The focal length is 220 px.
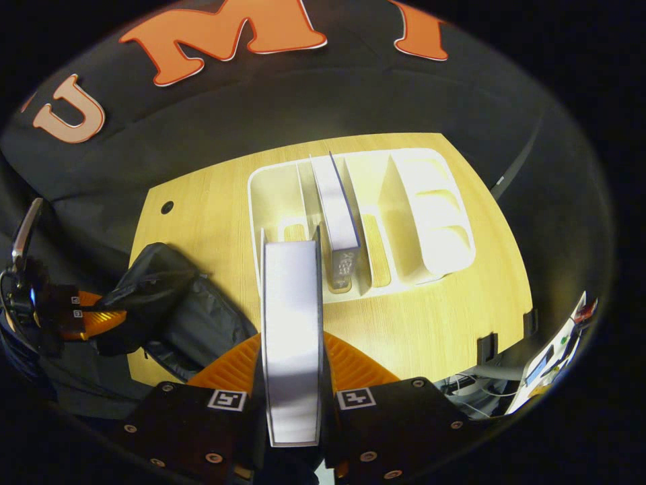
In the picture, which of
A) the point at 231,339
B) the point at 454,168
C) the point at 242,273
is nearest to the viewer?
the point at 231,339

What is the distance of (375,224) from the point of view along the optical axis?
0.47 metres

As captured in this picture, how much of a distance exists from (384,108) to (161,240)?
0.76 metres

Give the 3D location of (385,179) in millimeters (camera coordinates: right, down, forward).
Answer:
(124, -137, 390)

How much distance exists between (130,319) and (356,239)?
1.317 ft

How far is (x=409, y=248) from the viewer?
34.6 centimetres

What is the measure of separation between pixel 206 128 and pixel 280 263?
53.1 cm

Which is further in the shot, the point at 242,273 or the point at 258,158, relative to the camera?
the point at 258,158

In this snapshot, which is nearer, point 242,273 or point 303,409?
point 303,409

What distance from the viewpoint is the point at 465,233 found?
283 mm

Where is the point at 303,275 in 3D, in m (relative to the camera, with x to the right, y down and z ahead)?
(-0.011, 0.021, 0.121)

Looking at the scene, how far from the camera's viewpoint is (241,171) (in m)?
0.58

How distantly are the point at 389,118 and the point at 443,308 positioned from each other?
549mm

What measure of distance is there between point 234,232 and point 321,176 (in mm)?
318

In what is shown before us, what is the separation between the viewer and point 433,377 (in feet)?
1.03

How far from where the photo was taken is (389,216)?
1.380 ft

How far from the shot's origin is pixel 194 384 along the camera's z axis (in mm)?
63

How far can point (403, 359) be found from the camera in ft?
1.11

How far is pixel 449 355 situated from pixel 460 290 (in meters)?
0.16

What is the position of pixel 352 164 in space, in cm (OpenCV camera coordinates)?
(5.4, -15.0, 34.2)

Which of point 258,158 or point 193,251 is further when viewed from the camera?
point 258,158

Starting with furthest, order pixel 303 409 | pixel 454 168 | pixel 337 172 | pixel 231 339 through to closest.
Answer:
pixel 454 168 → pixel 231 339 → pixel 337 172 → pixel 303 409

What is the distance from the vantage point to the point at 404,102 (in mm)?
411
